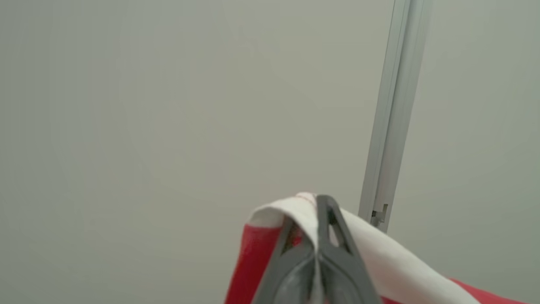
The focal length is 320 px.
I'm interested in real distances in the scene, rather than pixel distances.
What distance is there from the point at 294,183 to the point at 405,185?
7.75 inches

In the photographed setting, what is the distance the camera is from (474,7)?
46.4 cm

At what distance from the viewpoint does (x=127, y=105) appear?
0.427m

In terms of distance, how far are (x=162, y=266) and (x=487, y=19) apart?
2.019ft

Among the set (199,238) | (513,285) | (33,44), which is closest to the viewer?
(33,44)

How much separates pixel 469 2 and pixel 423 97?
6.11 inches

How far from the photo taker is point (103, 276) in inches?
17.67

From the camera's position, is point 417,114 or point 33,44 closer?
point 33,44

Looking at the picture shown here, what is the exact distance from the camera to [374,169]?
20.08 inches

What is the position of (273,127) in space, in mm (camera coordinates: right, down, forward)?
(7, -35, 468)

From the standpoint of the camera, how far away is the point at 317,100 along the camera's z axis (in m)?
0.471

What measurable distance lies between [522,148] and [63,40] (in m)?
0.727

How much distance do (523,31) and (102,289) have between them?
29.55 inches

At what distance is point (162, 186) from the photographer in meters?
0.449

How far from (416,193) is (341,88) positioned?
226 mm

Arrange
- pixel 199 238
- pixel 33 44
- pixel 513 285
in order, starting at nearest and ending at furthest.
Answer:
pixel 33 44 → pixel 199 238 → pixel 513 285

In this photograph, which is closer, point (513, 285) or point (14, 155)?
point (14, 155)

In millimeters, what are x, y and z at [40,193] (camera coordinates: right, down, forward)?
(-273, 51, 421)

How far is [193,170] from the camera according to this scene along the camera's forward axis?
0.455 metres

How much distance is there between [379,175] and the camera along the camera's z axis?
1.685 ft

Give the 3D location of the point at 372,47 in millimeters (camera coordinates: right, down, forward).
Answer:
(149, -152, 460)

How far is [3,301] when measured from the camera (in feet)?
1.398

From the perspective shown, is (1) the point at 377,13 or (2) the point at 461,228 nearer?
(1) the point at 377,13
